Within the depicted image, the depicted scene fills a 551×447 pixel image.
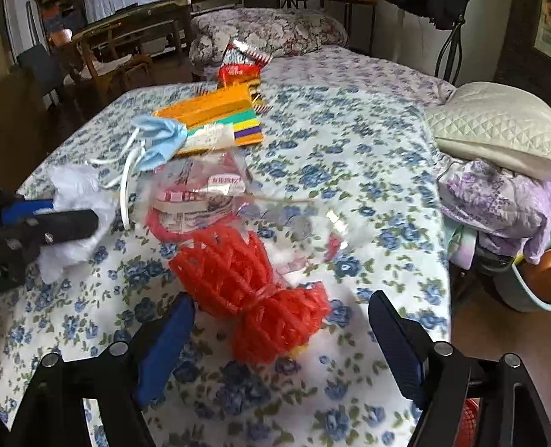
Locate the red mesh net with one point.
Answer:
(251,289)

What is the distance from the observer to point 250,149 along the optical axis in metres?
0.233

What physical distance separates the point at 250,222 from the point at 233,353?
88 millimetres

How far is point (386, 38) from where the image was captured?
3.977 ft

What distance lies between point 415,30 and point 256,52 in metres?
1.342

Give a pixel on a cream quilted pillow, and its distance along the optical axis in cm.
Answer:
[501,130], 30.9 cm

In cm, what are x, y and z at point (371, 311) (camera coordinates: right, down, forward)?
(4.3, 4.0, 10.9)

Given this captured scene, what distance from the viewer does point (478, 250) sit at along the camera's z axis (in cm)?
36.8

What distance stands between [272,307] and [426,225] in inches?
4.97

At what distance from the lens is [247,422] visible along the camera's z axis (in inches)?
3.77

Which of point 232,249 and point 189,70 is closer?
point 232,249

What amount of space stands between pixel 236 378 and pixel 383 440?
3.05 inches

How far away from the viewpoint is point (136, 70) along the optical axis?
220.8cm

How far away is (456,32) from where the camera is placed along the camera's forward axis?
0.730 m

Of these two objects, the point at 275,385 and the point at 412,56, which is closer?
the point at 275,385

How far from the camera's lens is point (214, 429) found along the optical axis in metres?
0.094

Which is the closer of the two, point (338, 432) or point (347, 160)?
point (338, 432)

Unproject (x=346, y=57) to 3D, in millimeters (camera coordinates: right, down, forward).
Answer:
(349, -828, 1105)

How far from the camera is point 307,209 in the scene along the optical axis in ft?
0.591
